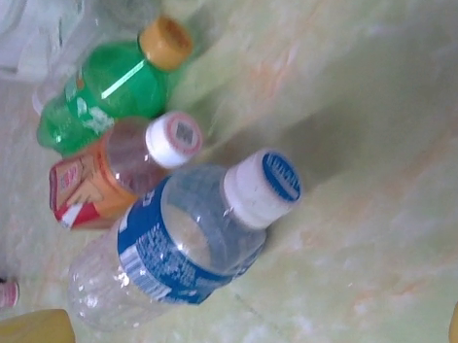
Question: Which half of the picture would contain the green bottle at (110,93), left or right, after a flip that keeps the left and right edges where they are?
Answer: left

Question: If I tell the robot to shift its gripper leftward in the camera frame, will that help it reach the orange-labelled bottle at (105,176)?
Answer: yes

